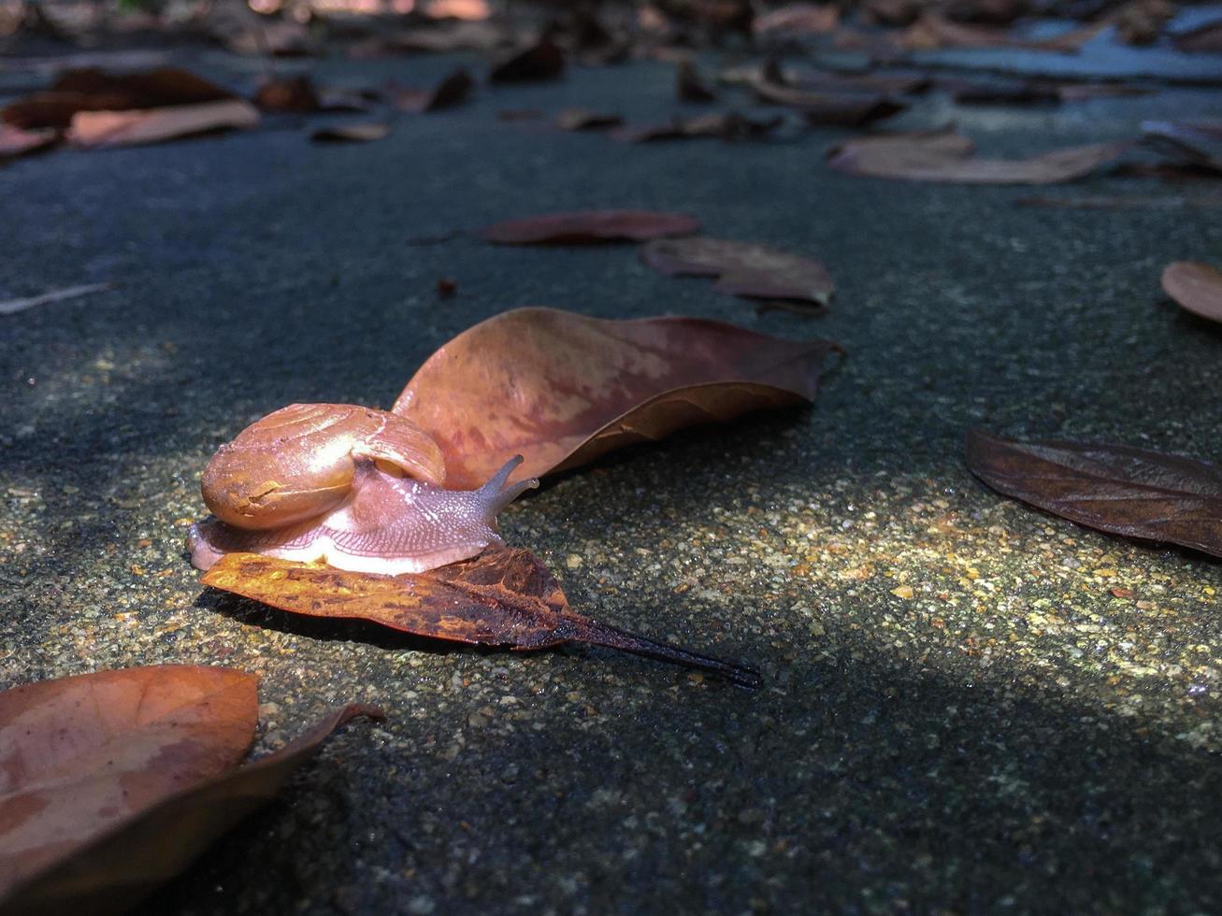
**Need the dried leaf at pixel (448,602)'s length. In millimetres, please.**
67 mm or so.

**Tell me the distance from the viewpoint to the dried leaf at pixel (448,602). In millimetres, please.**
Close to 185 mm.

